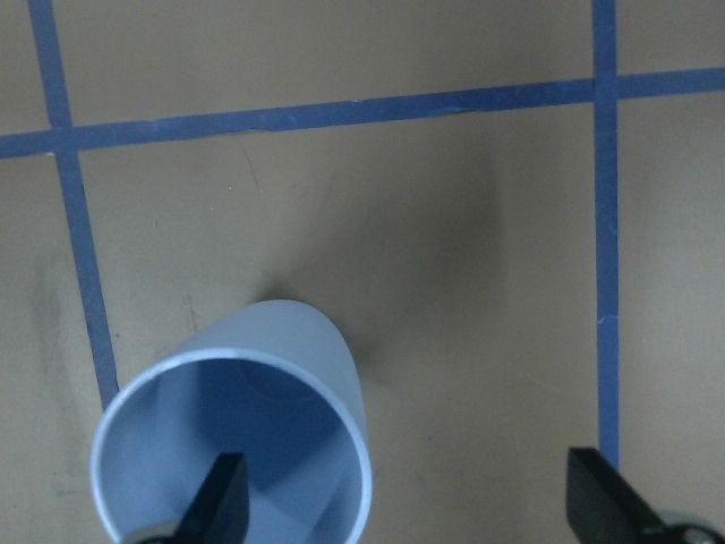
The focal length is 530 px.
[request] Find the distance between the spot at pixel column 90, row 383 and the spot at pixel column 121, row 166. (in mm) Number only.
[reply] 104
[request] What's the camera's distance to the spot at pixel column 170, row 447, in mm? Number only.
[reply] 187
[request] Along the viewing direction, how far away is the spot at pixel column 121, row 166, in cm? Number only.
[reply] 23.0
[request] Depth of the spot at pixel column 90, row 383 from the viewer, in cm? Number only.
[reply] 25.0
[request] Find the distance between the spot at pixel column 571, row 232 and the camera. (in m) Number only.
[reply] 0.235
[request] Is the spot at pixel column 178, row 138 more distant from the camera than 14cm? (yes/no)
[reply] Yes.
